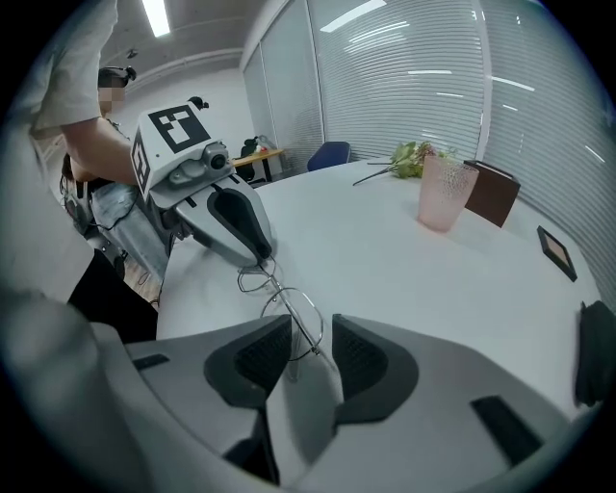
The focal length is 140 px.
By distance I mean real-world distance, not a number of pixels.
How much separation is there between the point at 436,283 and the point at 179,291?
307mm

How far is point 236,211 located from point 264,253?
0.222 ft

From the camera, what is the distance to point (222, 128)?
6.608ft

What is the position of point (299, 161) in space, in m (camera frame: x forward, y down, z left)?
(1.591, -1.006, 0.143)

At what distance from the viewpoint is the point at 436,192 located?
5.99 inches

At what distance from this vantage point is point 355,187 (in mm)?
338

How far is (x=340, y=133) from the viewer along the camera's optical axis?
91.6 cm

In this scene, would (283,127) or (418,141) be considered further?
(283,127)

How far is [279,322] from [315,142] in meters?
1.504

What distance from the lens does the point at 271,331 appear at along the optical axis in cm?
8.1

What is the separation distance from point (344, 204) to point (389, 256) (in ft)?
0.483

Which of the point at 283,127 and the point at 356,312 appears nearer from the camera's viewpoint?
the point at 356,312

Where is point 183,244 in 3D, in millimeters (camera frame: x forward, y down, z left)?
(230, -3, 250)

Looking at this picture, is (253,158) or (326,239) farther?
(253,158)

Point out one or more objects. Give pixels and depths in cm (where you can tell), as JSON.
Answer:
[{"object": "pink textured cup", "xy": [443, 193], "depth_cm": 14.4}, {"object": "dark brown box", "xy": [493, 193]}]

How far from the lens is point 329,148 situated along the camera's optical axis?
973mm

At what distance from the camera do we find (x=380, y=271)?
0.147 meters

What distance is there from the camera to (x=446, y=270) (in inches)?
5.18
